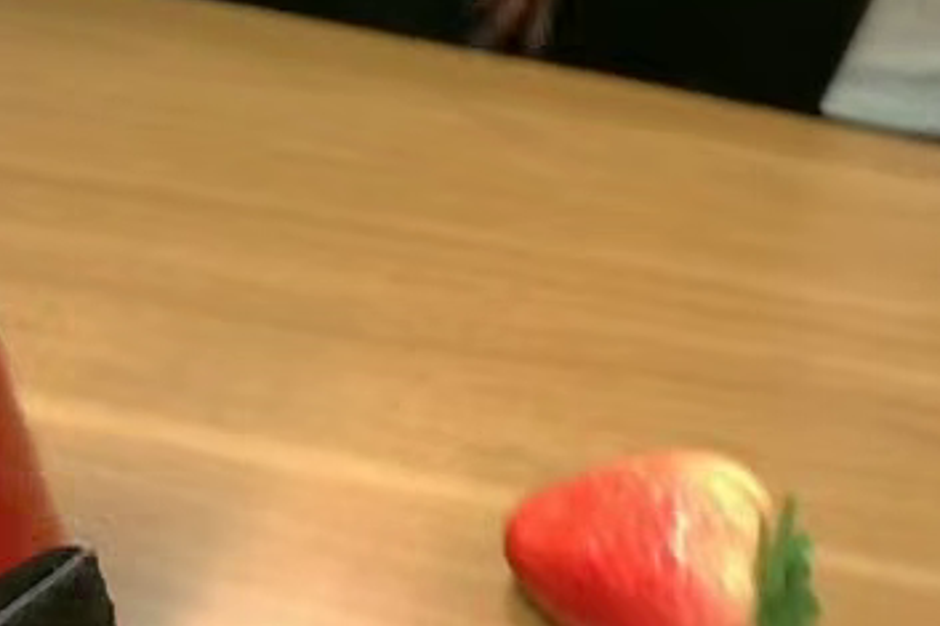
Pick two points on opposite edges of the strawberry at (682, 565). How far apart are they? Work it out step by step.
Physical size ≈ 6.8 cm
Edge pixels: (547, 614), (795, 525)
Size in the image = √((795 - 547)² + (614 - 525)²) = 263 px
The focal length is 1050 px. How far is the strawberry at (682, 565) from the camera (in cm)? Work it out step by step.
Distance from the camera = focal length · physical size / size in the image = 1050 · 6.8 / 263 = 27.1 cm
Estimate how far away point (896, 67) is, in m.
0.65
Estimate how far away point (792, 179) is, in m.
0.55
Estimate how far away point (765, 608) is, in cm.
25.3
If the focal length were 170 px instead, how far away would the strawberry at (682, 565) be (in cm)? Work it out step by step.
Distance from the camera = focal length · physical size / size in the image = 170 · 6.8 / 263 = 4.4 cm
